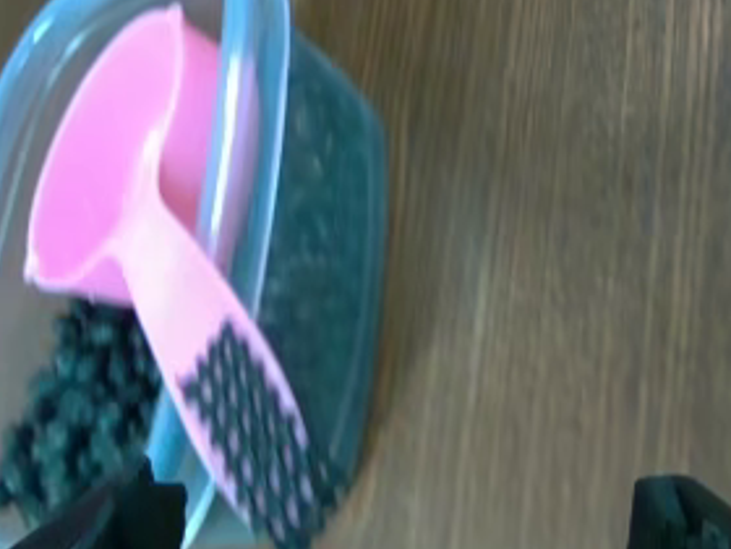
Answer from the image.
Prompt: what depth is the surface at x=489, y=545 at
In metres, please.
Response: The range from the camera to the surface at x=489, y=545 is 0.19 m.

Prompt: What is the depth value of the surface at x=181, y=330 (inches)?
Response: The surface at x=181, y=330 has a depth from the camera of 6 in.

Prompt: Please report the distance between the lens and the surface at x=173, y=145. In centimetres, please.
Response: The range from the camera to the surface at x=173, y=145 is 18 cm.

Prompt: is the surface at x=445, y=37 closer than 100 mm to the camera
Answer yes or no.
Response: no

